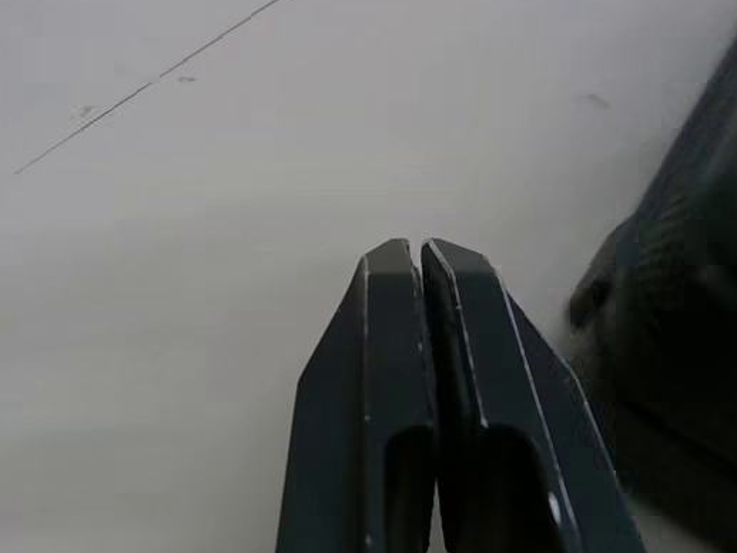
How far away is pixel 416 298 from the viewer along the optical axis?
0.227 feet

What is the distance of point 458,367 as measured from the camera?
6.2cm

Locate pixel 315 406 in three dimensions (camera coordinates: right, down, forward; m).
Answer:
(-0.006, 0.014, 0.060)

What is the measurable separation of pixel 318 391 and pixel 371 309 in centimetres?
1.2

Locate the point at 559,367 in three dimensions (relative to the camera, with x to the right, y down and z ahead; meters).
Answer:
(0.022, 0.010, 0.063)

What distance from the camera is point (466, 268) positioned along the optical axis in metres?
0.074

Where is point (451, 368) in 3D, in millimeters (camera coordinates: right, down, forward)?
(9, 11, 64)

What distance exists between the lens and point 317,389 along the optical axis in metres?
0.062

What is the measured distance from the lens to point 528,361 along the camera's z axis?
6.3 cm

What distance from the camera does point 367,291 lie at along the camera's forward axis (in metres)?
0.069

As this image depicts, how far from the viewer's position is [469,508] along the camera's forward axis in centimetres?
6.1

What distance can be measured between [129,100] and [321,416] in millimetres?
158

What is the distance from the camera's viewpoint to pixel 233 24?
0.207m

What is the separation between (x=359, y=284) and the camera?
0.072 meters
